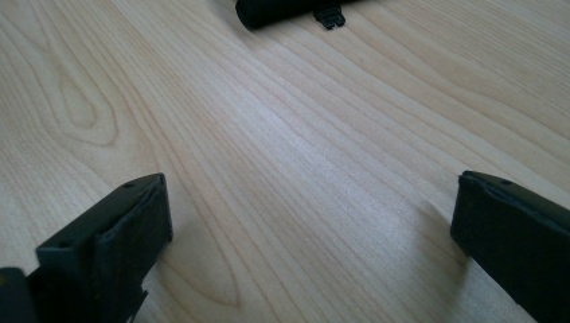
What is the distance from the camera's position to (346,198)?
10.3 cm

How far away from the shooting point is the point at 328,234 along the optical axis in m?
0.098

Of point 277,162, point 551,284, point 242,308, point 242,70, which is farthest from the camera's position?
point 242,70

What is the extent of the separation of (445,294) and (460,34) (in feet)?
0.396

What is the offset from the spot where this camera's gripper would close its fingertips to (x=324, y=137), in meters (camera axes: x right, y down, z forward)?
(0.007, -0.016, 0.002)

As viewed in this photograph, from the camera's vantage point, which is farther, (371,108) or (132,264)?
(371,108)

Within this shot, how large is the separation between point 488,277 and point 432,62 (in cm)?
9.2

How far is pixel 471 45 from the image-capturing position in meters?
0.138

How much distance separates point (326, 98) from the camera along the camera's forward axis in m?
0.123

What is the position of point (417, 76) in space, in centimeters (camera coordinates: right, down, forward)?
(5.9, -3.8, 12.9)

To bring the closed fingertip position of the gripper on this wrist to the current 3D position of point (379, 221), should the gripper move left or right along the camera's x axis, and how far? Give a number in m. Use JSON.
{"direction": "right", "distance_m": 0.024}

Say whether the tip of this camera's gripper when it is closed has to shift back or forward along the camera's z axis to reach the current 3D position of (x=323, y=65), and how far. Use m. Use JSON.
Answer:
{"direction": "forward", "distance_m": 0.019}

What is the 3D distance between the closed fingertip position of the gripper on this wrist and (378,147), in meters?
0.030

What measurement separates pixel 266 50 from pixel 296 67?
0.057ft

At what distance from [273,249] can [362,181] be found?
0.040 metres

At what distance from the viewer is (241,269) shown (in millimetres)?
92

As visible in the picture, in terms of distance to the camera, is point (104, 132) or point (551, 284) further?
point (104, 132)

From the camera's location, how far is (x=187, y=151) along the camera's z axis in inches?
4.37

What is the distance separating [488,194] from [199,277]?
0.276 feet

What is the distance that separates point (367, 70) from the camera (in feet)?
0.427

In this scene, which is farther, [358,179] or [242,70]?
[242,70]

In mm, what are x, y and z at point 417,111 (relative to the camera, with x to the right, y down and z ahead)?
(55, -21, 121)

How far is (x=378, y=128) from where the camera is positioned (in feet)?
0.382

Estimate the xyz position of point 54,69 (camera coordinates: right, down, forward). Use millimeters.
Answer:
(-102, -41, 129)

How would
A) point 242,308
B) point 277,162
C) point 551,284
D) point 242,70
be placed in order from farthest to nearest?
point 242,70 > point 277,162 > point 242,308 > point 551,284

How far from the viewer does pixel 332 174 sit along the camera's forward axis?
4.23 inches
